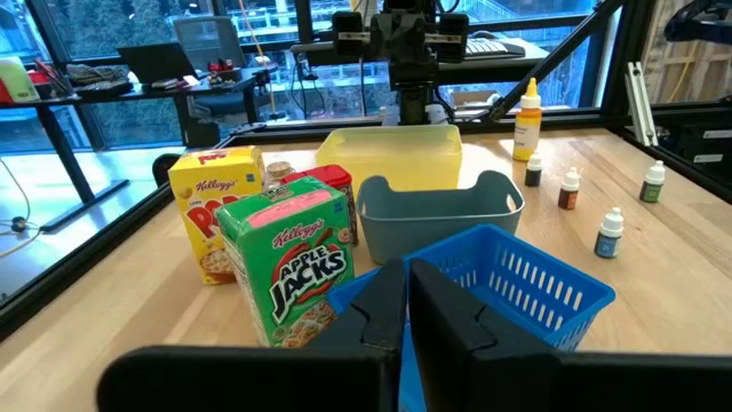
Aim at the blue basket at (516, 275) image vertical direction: down
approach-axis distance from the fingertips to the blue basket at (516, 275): 16.0 cm
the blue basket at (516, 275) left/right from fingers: right by 10.5 cm
